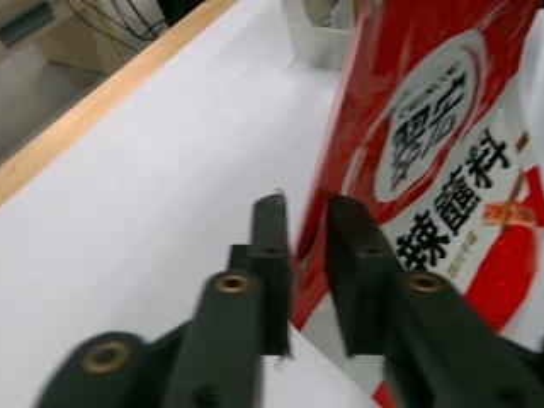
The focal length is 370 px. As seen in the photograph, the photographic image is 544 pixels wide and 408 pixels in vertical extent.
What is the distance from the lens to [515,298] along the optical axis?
0.217 meters

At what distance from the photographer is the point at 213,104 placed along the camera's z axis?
0.396m

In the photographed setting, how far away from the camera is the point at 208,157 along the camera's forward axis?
347mm

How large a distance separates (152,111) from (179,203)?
144mm

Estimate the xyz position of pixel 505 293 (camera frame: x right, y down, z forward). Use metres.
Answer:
(0.135, 0.052, 0.214)

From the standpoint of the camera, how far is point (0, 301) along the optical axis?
27.9 cm

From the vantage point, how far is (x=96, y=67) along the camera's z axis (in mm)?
1664

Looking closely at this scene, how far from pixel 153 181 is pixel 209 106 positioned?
0.110 metres

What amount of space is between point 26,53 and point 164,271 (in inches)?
85.91

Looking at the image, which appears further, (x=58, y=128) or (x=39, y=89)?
(x=39, y=89)

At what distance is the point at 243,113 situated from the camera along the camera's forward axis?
0.381 m

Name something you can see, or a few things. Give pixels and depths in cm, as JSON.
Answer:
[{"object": "bin", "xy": [315, 43], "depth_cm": 39.1}]

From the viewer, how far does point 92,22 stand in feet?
4.616

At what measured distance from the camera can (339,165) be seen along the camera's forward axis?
10.1cm

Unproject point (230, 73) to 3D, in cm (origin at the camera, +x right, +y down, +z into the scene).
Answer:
(-4.9, -15.1, 42.8)

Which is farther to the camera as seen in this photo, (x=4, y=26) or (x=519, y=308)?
(x=4, y=26)

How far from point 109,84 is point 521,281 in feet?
1.646

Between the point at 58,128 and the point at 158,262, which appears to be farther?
the point at 58,128
